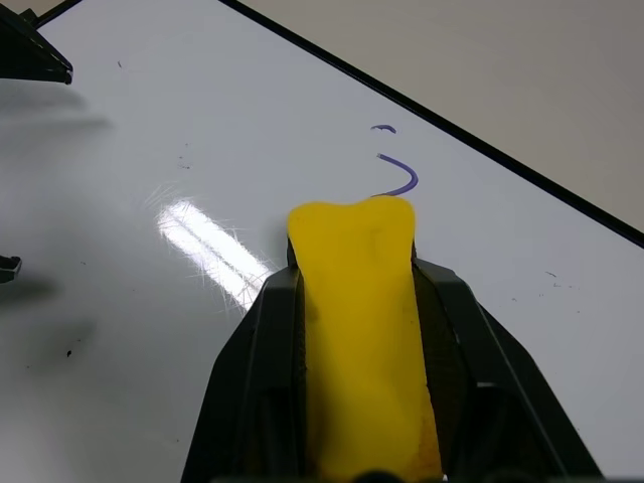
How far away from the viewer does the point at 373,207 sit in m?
0.108

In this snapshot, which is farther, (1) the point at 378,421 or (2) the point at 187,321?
(2) the point at 187,321

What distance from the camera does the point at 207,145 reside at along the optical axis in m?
0.140

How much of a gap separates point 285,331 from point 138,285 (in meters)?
0.066

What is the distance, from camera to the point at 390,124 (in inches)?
5.57

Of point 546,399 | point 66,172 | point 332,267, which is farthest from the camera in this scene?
point 66,172

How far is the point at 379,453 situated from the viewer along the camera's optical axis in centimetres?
7.6

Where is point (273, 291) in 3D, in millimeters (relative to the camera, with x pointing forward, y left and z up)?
(81, 9, -10)

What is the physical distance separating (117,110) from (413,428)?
0.478ft

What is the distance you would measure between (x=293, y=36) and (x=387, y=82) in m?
0.045

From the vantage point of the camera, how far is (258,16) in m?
0.172

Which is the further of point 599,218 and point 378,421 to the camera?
point 599,218

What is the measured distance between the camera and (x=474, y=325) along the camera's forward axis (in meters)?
0.071

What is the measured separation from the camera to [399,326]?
0.089m

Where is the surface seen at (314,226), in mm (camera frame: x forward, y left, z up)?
(104, 1, 4)

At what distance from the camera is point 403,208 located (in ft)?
0.356

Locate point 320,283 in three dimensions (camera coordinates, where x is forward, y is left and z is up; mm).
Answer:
(96, -1, -10)

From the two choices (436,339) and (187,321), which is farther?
(187,321)

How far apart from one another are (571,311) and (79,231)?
5.87 inches

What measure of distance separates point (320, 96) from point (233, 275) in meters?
0.075

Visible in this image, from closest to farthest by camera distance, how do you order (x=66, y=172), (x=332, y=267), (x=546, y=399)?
(x=546, y=399), (x=332, y=267), (x=66, y=172)

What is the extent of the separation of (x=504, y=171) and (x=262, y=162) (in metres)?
0.081

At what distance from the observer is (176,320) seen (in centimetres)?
11.2
